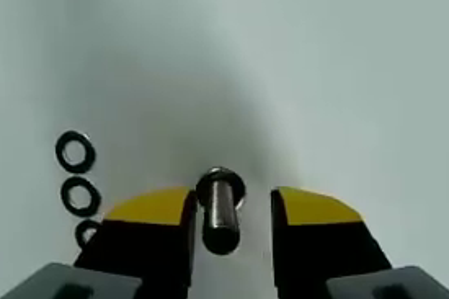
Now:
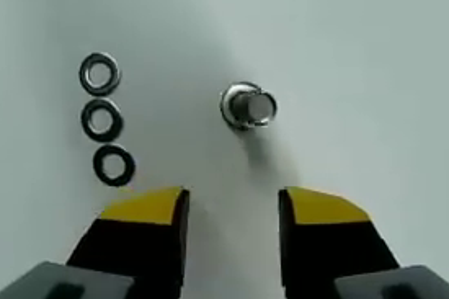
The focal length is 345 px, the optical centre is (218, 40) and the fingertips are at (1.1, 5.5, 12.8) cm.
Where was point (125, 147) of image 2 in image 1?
[91, 181]
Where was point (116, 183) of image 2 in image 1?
[82, 213]
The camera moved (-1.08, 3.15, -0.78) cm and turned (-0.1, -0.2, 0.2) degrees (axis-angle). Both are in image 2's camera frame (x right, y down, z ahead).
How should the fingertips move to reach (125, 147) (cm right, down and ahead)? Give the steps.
Match in image 1: (91, 181)
Lens distortion: too large to triangulate
Estimated depth ≈ 14.2 cm
Right of the camera ≈ -4.1 cm
Down from the camera ≈ 4.7 cm
Offset = (right, down, depth) − fingertips = (-4.1, 4.7, 14.2) − (1.1, 5.5, 12.8) = (-5.2, -0.8, 1.4) cm
Between the fingers? no
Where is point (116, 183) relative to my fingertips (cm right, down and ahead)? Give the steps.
Match in image 1: (82, 213)
Lens distortion: too large to triangulate
Estimated depth ≈ 13.9 cm
Right of the camera ≈ -4.5 cm
Down from the camera ≈ 6.4 cm
Offset = (right, down, depth) − fingertips = (-4.5, 6.4, 13.9) − (1.1, 5.5, 12.8) = (-5.6, 0.9, 1.1) cm
Between the fingers? no
